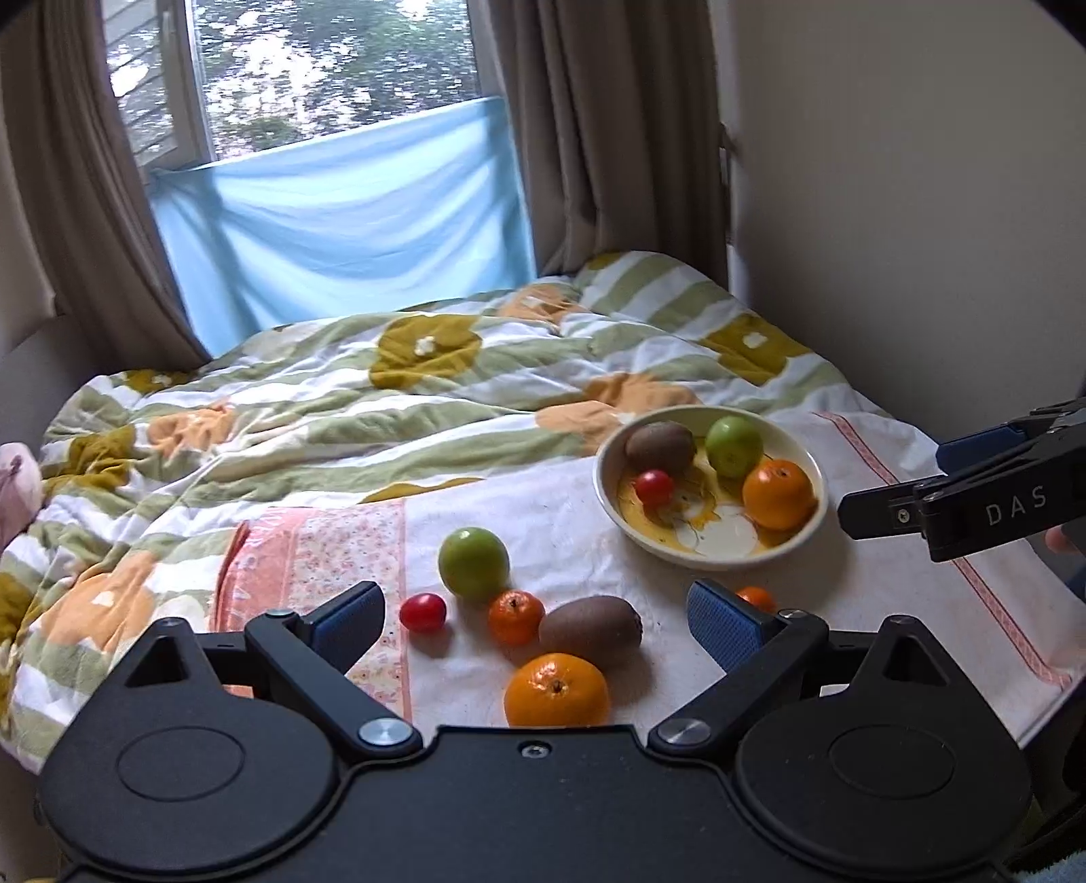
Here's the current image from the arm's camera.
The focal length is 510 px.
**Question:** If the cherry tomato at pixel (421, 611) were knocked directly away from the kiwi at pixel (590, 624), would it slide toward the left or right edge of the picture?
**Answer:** left

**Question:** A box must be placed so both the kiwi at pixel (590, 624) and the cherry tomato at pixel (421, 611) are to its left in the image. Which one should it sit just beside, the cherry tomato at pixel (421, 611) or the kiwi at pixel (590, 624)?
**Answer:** the kiwi

